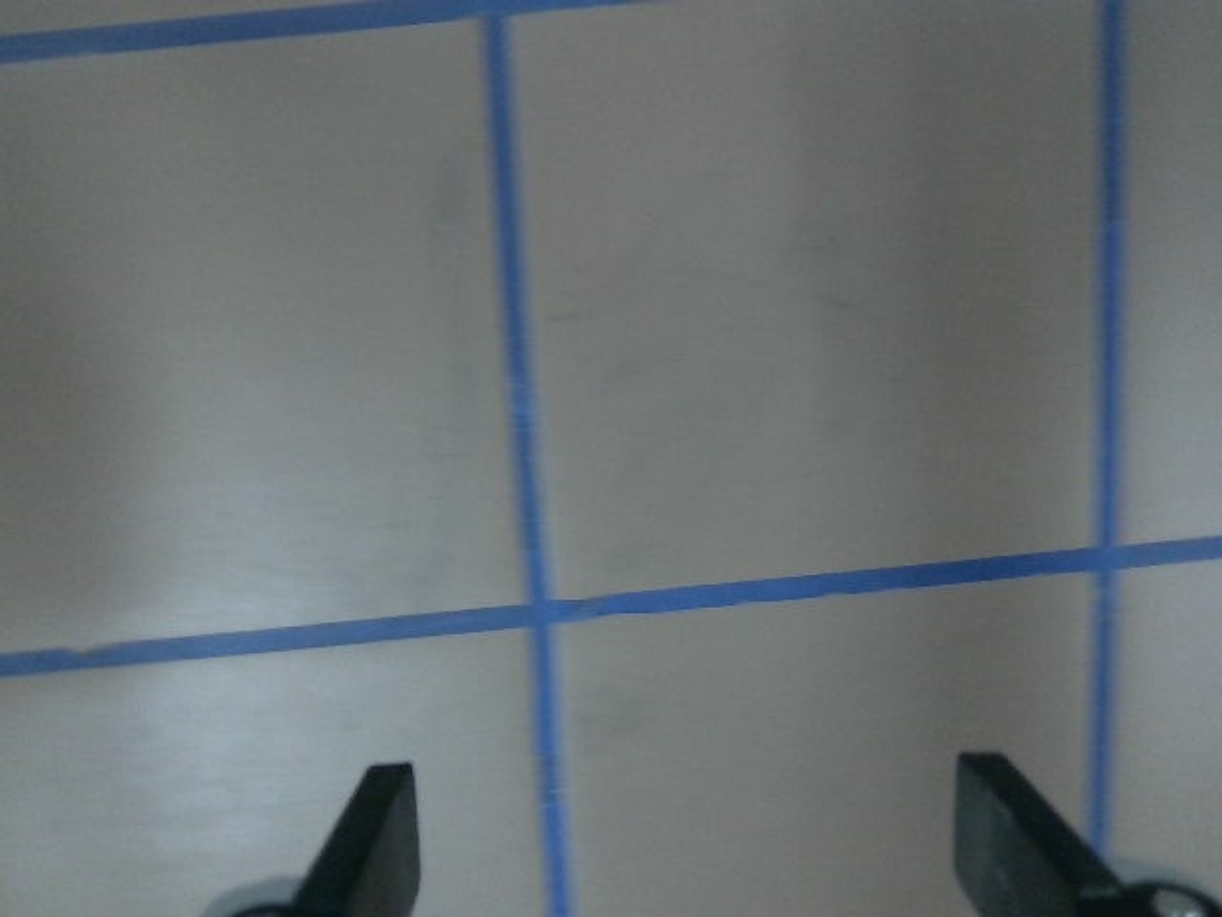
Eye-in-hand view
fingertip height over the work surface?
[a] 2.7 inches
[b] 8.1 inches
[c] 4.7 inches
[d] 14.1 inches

b

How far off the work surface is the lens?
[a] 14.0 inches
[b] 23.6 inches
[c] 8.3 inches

a

